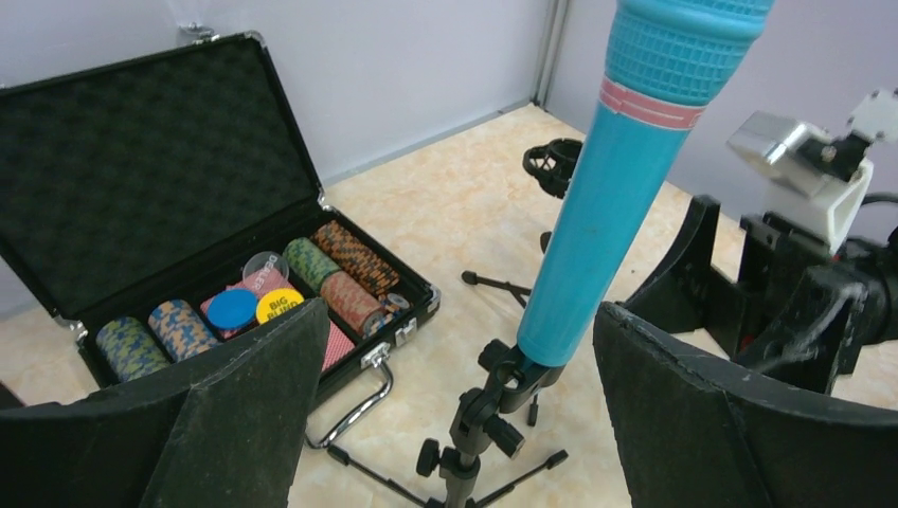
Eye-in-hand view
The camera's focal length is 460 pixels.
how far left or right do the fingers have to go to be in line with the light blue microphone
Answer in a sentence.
The horizontal offset in the image from the tool tip to the light blue microphone is 6.7 cm right.
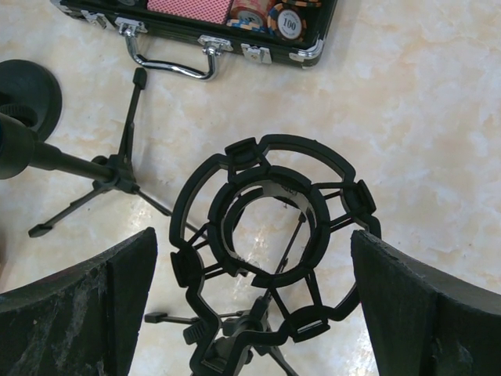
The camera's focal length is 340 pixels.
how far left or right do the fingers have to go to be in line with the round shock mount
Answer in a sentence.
The horizontal offset in the image from the tool tip to the round shock mount is 0.2 cm right.
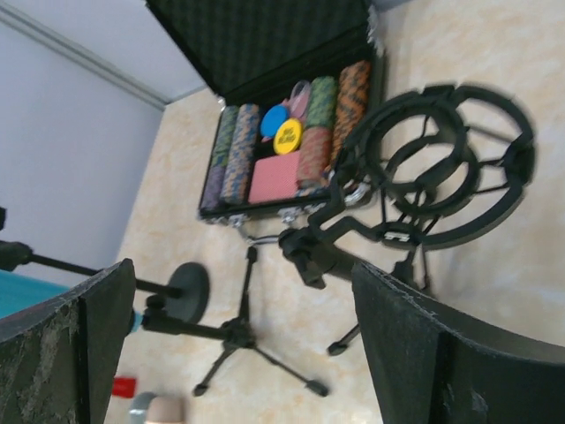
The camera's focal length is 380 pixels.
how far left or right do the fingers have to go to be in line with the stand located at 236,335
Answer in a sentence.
The horizontal offset in the image from the tool tip to the stand located at 236,335 is 1.6 cm left.
